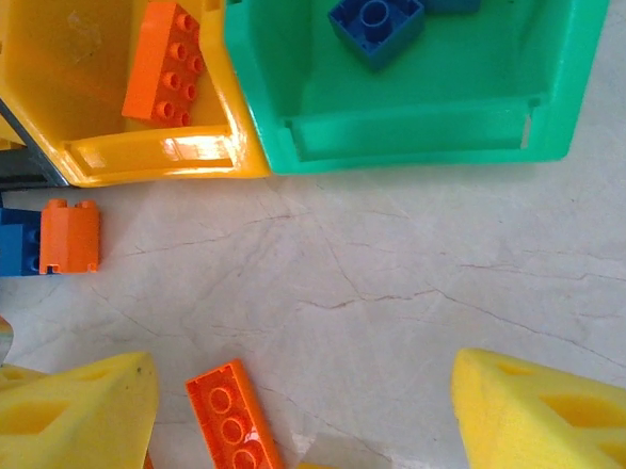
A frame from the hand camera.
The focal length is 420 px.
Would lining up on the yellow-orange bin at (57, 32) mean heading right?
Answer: Nope
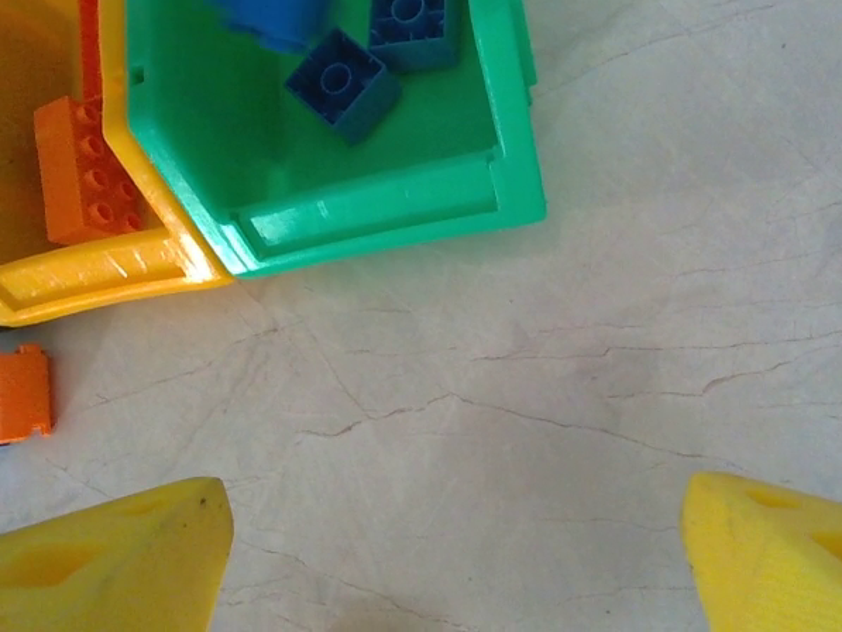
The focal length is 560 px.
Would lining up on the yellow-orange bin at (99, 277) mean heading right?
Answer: Nope
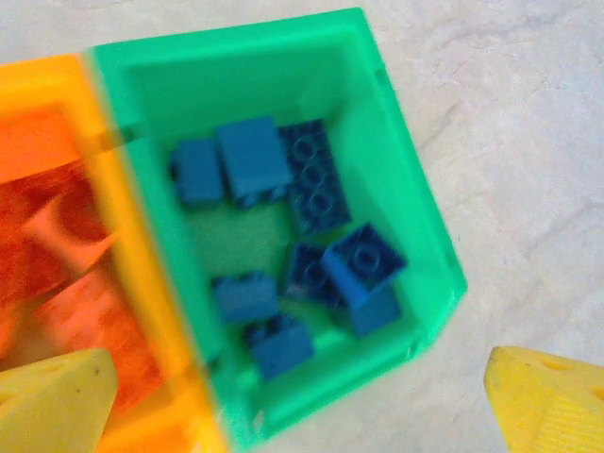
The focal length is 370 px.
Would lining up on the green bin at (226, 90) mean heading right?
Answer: Nope
